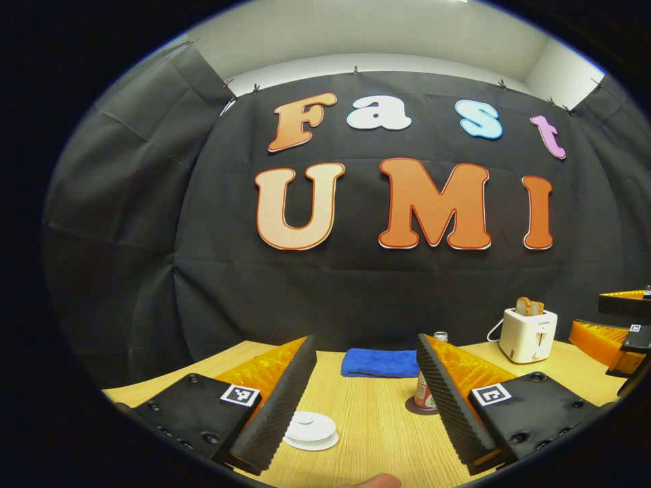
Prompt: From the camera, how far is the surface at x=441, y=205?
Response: ~22.2 inches

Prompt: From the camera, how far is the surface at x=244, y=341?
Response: ~28.4 inches

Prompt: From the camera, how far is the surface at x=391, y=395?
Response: ~14.2 inches

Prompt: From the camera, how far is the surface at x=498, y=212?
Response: ~20.1 inches

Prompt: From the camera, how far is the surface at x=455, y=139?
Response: ~22.0 inches

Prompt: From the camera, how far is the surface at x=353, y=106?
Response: ~26.7 inches

